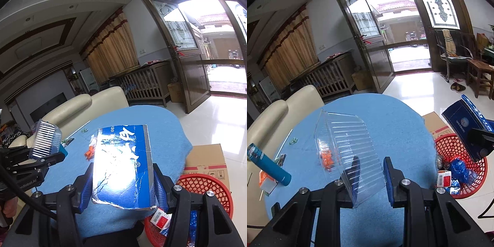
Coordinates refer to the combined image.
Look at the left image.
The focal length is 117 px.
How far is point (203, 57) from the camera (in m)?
1.412
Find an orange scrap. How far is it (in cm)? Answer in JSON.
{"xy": [89, 153], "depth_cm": 48.4}
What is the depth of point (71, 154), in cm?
55.0
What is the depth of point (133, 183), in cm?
9.5
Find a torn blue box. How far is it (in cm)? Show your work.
Position in the image: (123, 163)
Endpoints: (93, 168), (152, 166)
Size in the image = √((152 − 93)² + (168 − 166)²) = 59 px
Actual size ≈ 5.5 cm
Distance = focal length × actual size / size in the image = 117 × 5.5 / 59 = 10.9 cm
